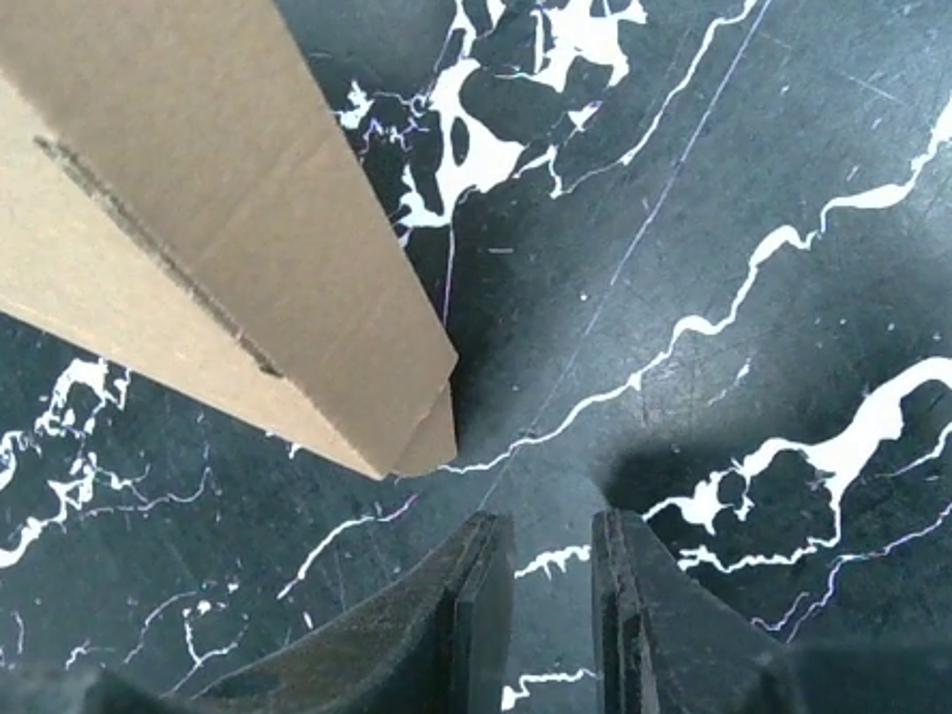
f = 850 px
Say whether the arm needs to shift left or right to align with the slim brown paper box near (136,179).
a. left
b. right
a.
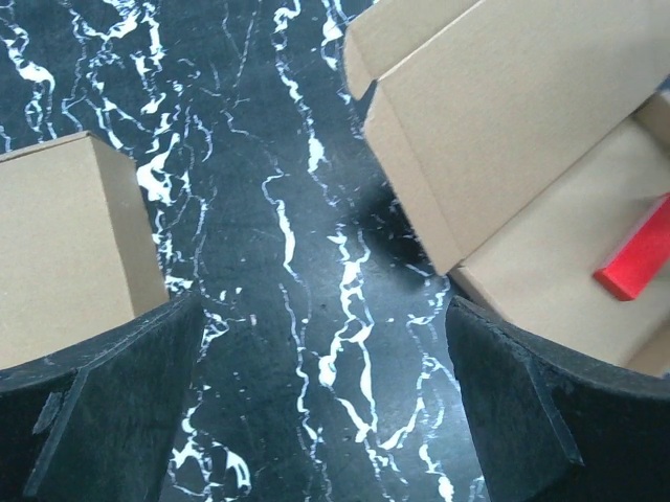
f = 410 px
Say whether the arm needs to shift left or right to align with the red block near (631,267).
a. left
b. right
b.
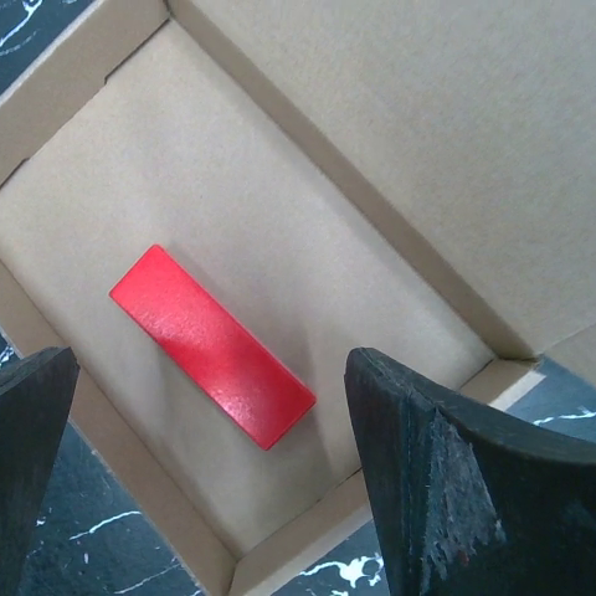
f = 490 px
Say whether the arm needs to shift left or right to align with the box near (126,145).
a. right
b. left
b.
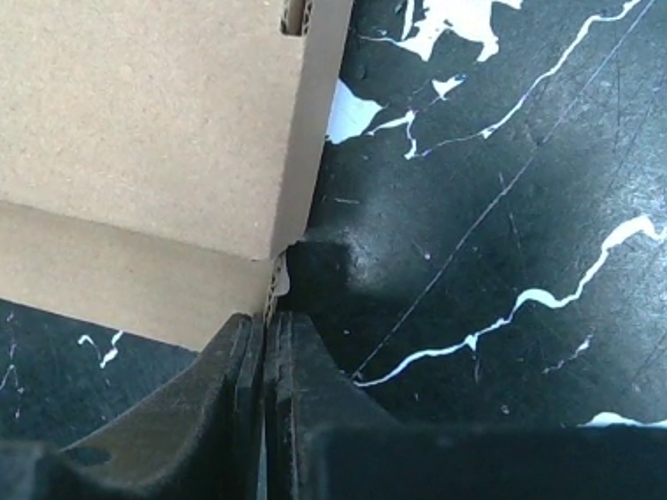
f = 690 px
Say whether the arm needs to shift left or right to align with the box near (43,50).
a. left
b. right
a.
